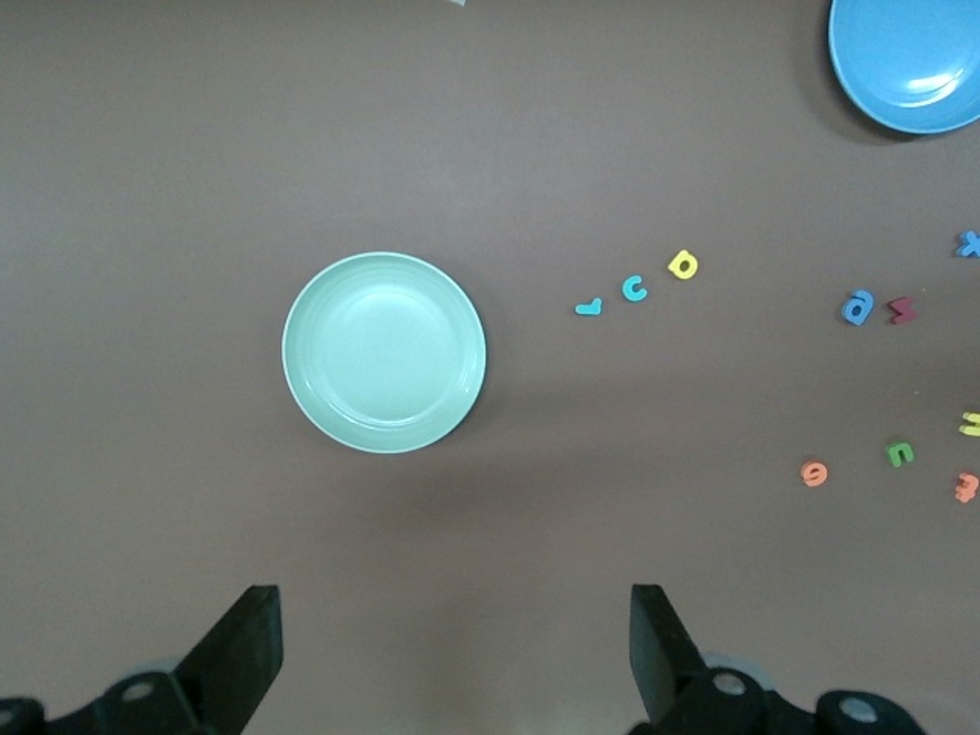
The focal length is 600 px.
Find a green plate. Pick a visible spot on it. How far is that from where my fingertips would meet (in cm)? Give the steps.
Where the fingertips would meet: pixel (457, 598), depth ~ 16.4 cm
Green plate: pixel (383, 336), depth ~ 59.3 cm
Forward = object depth - fingertip depth = 59.3 - 16.4 = 42.9 cm
Right of the fingertips ~ -10.1 cm
Down from the fingertips ~ -10.0 cm
Total distance = sqrt(forward**2 + right**2 + down**2) = sqrt(42.9**2 + (-10.1)**2 + (-10.0)**2) = 45.2 cm
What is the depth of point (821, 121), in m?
0.574
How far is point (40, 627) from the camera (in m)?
0.642
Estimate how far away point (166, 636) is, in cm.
64.7
